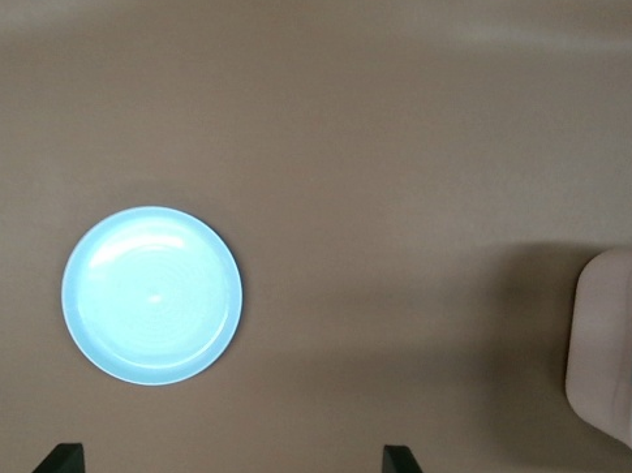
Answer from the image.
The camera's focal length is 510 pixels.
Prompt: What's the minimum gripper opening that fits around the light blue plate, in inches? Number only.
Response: 7

